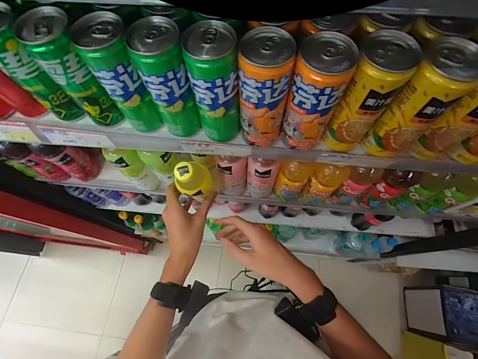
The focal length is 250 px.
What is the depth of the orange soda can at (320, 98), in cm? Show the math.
Edges: (336, 32), (297, 149)
Real size: about 14.4 cm
Size in pixels = sqrt((336 - 297)^2 + (149 - 32)^2) = 123 px
Distance from the camera = focal length * real size / size in pixels = 250 * 14.4 / 123 = 29.3 cm
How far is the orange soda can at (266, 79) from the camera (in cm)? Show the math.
Edges: (271, 26), (256, 145)
Real size: about 14.3 cm
Size in pixels = sqrt((271 - 256)^2 + (145 - 26)^2) = 120 px
Distance from the camera = focal length * real size / size in pixels = 250 * 14.3 / 120 = 29.8 cm
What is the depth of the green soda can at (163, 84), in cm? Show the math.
Edges: (149, 16), (176, 136)
Real size: about 15.3 cm
Size in pixels = sqrt((176 - 149)^2 + (136 - 16)^2) = 123 px
Distance from the camera = focal length * real size / size in pixels = 250 * 15.3 / 123 = 31.1 cm
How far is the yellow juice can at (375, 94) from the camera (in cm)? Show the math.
Edges: (402, 31), (342, 152)
Real size: about 15.9 cm
Size in pixels = sqrt((402 - 342)^2 + (152 - 31)^2) = 135 px
Distance from the camera = focal length * real size / size in pixels = 250 * 15.9 / 135 = 29.4 cm
